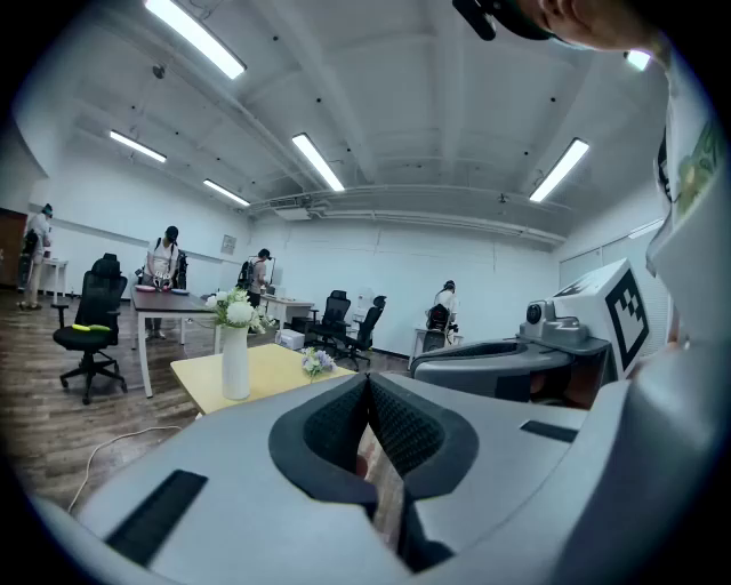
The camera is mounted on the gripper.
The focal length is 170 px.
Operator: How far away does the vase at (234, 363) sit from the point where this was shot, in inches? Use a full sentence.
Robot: The z-distance from the camera to the vase at (234, 363) is 18.1 inches.
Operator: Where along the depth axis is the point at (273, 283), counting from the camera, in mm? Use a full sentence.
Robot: The point at (273, 283) lies at roughly 4983 millimeters from the camera.
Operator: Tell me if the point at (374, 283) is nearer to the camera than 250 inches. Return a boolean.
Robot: True
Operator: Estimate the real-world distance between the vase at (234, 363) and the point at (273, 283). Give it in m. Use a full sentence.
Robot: The straight-line distance between the vase at (234, 363) and the point at (273, 283) is 5.135 meters.
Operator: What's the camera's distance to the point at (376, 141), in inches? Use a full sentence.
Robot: In this image, the depth of the point at (376, 141) is roughly 106.3 inches.
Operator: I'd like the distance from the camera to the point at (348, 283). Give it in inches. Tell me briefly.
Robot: The depth of the point at (348, 283) is 168.2 inches.
